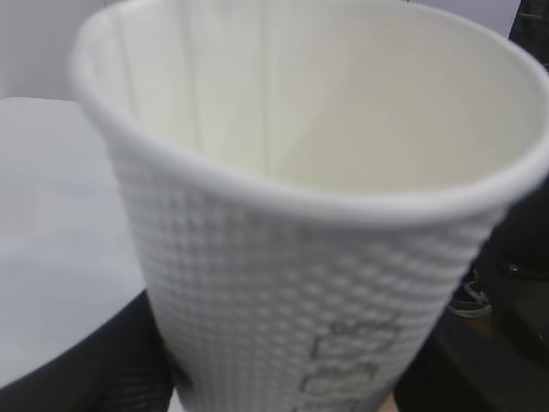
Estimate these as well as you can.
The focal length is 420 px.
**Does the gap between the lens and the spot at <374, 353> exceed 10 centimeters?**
no

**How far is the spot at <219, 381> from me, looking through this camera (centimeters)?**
About 8.3 centimeters.

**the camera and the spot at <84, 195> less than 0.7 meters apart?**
yes

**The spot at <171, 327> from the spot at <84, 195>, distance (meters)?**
Somewhere around 0.361 meters.

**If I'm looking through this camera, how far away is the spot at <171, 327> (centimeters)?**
The spot at <171, 327> sits about 8.7 centimeters away.

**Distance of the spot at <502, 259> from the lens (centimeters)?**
The camera is 30.7 centimeters from the spot at <502, 259>.

